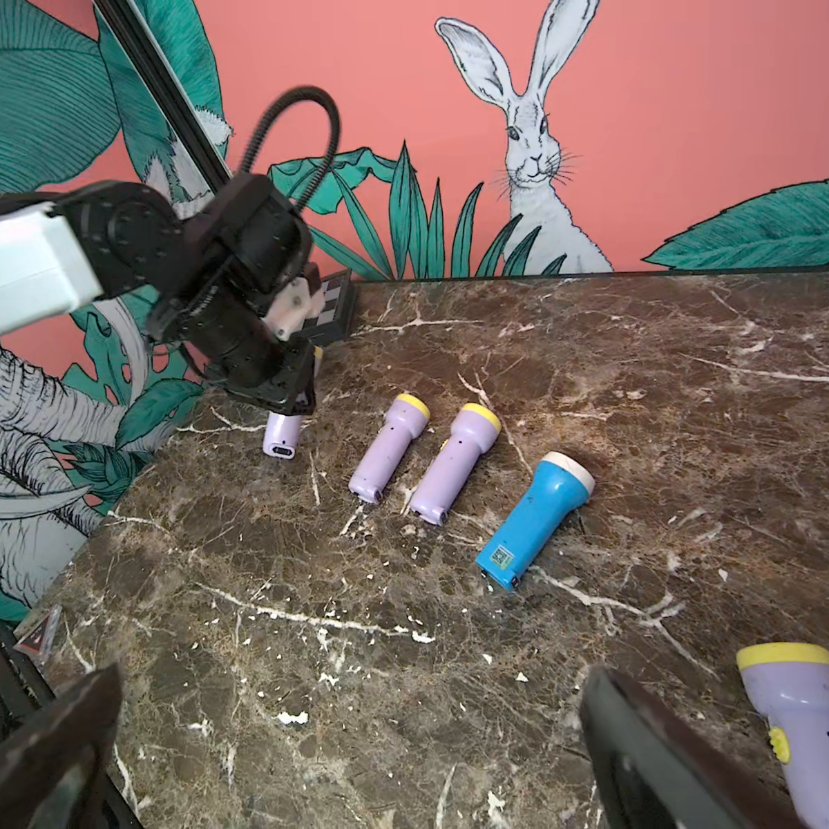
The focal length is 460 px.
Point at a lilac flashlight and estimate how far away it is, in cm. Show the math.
Position in the image: (477, 424)
Edges: (420, 515), (488, 409)
Size in pixels = √((488 − 420)² + (515 − 409)²) = 126 px
True size ≈ 12.2 cm
Depth = focal length × true size ÷ size in pixels = 460 × 12.2 ÷ 126 = 44.5 cm
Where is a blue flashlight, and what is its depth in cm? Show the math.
Position in the image: (560, 490)
Edges: (497, 581), (576, 462)
Size in pixels = √((576 − 497)² + (581 − 462)²) = 143 px
True size ≈ 11.6 cm
Depth = focal length × true size ÷ size in pixels = 460 × 11.6 ÷ 143 = 37.3 cm
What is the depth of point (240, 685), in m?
0.457
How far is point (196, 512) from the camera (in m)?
0.639
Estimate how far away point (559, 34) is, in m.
0.460
